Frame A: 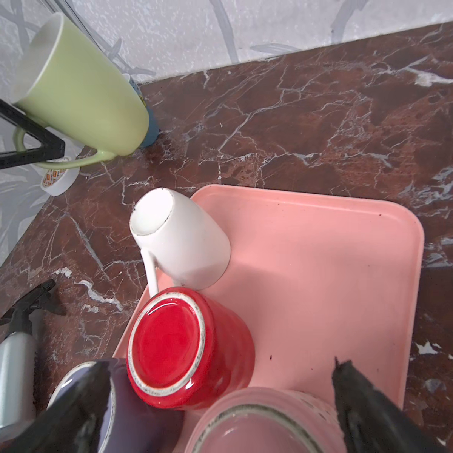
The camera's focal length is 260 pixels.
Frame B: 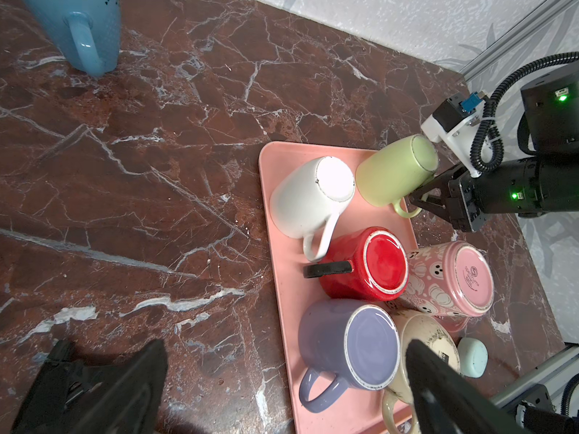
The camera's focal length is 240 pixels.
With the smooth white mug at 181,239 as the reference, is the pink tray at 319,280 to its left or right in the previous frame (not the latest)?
Right
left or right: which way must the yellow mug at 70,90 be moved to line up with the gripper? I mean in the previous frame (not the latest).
Right
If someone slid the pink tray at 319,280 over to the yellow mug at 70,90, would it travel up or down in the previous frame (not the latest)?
Up
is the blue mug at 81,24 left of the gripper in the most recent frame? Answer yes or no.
Yes
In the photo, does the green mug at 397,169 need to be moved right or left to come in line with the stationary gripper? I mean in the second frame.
Left
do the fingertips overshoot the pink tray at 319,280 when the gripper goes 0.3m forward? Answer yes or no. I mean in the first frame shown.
Yes
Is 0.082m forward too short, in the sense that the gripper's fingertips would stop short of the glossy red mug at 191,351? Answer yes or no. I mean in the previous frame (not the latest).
No
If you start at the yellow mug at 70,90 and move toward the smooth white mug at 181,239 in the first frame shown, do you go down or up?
Down
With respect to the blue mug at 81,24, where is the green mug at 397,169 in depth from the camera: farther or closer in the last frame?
Farther
